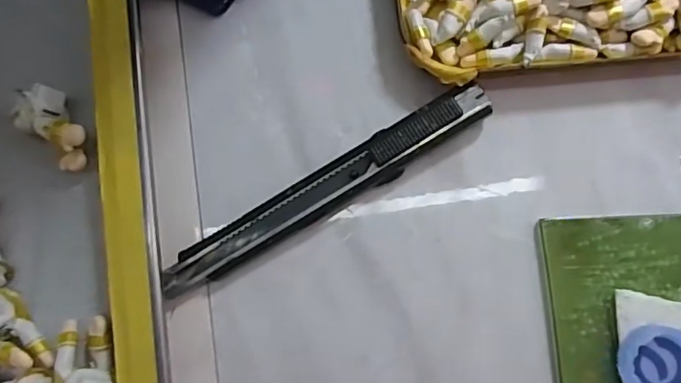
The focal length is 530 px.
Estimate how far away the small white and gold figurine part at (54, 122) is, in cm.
18.9
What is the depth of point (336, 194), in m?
0.186
